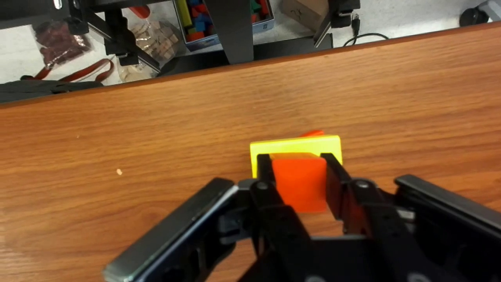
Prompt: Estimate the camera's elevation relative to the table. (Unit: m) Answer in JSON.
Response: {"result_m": 0.256}

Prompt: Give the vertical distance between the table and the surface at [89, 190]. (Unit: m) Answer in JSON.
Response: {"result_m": 0.000}

